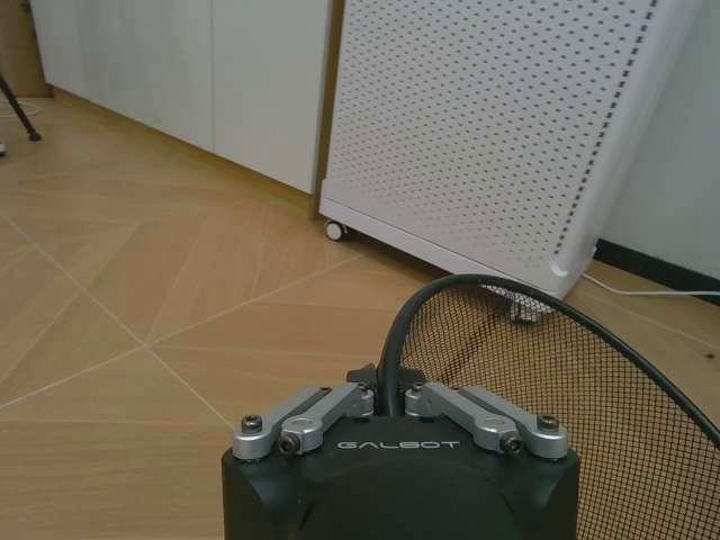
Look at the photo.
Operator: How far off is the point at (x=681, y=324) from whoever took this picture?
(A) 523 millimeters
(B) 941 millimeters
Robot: B
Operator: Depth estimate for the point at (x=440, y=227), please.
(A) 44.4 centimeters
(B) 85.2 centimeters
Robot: B
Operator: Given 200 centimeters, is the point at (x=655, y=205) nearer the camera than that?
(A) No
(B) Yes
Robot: B
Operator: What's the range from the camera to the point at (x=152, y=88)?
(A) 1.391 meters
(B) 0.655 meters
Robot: A
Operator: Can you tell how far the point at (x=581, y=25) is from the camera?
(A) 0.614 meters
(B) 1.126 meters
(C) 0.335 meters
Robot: A
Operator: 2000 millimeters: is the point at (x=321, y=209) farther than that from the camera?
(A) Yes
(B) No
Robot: B
